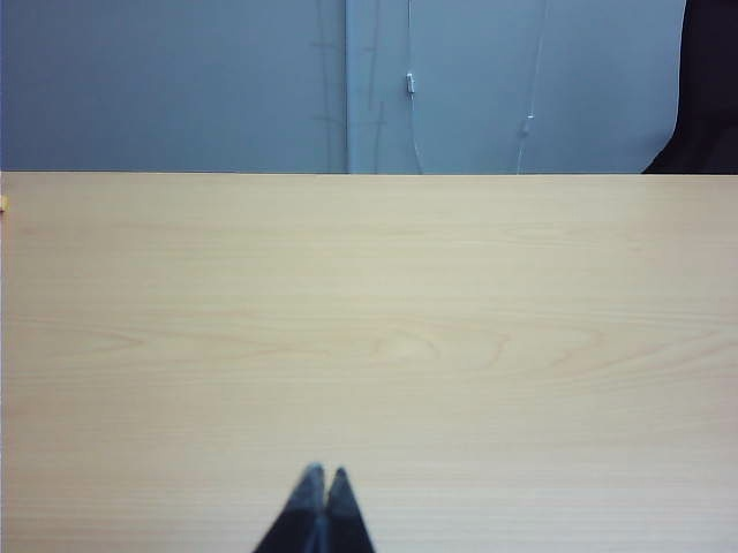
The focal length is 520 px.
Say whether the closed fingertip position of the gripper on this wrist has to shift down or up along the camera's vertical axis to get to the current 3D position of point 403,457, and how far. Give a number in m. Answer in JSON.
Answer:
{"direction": "down", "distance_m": 0.066}

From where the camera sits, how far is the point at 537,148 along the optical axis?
2.107m

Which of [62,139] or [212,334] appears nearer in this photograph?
[212,334]

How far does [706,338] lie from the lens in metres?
0.404

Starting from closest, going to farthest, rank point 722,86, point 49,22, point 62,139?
point 722,86 → point 49,22 → point 62,139

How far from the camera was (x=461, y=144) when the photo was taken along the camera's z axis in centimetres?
211.4

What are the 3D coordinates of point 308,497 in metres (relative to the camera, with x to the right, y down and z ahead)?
(-0.012, 0.036, 0.087)

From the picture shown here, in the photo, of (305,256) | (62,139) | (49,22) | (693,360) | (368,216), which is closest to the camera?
(693,360)

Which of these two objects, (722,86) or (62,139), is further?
(62,139)

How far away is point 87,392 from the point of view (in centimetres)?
35.1

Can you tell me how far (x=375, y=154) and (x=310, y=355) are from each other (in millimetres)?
1854

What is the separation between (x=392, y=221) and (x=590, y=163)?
1.788 metres

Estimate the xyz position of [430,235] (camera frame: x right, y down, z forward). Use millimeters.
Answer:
(56, -46, 567)

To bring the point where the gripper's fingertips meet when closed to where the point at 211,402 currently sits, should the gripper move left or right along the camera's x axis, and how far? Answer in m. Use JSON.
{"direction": "left", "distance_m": 0.099}

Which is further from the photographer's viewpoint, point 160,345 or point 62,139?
point 62,139

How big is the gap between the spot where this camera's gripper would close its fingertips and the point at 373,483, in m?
0.205

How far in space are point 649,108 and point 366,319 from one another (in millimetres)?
2011

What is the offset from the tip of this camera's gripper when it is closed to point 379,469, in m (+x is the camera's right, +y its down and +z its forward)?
(0.010, 0.069, 0.198)

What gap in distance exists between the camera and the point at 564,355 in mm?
384

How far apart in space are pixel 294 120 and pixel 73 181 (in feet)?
4.759

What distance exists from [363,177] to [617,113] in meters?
1.667

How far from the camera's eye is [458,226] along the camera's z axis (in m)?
0.589

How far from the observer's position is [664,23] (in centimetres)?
186.1

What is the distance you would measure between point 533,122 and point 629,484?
196.8 cm

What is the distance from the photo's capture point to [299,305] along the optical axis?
0.444m

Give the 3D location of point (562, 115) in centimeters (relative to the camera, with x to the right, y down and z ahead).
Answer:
(71.0, -62.9, 203.6)

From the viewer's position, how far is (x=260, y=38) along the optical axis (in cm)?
191.7
